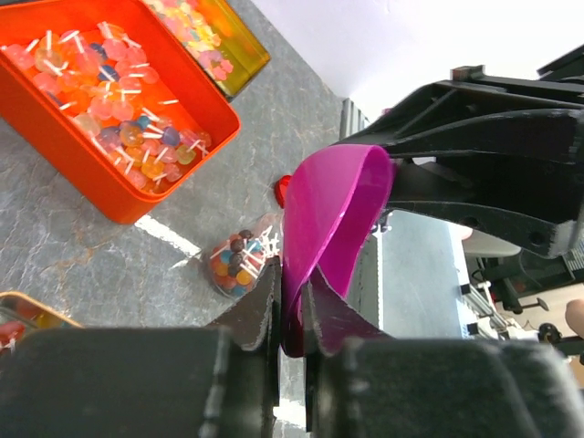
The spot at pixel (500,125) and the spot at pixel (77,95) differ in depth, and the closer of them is the spot at pixel (500,125).
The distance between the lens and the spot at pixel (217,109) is 43.1 centimetres.
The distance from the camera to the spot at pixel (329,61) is 80.9 centimetres.
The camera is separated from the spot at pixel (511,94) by 17.4 centimetres.
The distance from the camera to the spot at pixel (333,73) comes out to 83.0 centimetres.
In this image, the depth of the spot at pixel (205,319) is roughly 36.1 centimetres.
